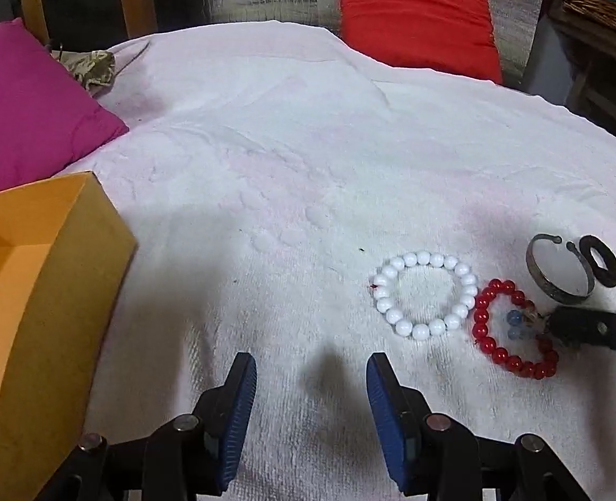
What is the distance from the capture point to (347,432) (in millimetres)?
128

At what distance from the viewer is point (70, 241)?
0.13 metres

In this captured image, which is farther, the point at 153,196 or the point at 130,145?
the point at 130,145

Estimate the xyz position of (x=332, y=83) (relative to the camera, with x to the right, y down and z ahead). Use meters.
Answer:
(0.033, -0.228, 0.403)

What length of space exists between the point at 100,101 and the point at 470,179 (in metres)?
0.55

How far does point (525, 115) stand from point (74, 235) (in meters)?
0.56

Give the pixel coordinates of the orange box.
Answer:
[7,339]

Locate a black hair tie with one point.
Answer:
(601, 267)

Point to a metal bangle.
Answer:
(556, 270)

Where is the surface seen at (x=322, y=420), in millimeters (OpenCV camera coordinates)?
(7, 76, 132)

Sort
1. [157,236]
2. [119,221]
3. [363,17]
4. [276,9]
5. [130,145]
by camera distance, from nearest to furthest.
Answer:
[119,221]
[157,236]
[130,145]
[363,17]
[276,9]

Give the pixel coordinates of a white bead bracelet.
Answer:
(426, 295)

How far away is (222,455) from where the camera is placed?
0.07 m

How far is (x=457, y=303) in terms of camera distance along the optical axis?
17.6cm

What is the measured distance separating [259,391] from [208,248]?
3.98 inches

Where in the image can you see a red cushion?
(415, 15)

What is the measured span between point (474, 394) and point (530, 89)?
1175 mm

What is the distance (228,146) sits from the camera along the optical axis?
0.923ft

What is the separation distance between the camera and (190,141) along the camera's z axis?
0.30 m

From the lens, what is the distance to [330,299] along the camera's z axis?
180 millimetres

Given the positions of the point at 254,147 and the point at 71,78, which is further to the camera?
the point at 71,78

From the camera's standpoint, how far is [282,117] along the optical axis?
0.34 metres

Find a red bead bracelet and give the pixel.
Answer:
(511, 328)
